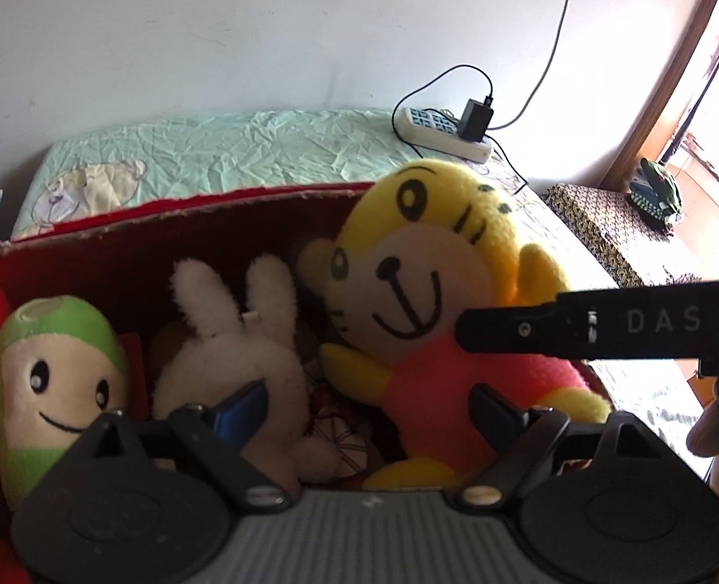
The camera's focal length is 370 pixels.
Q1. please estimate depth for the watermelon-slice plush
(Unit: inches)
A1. watermelon-slice plush not visible

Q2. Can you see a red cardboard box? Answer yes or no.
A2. yes

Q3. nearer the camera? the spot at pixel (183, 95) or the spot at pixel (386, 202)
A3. the spot at pixel (386, 202)

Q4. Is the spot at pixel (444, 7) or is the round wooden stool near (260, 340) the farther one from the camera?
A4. not in the image

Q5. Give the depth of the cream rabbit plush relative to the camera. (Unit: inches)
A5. 6.1 inches

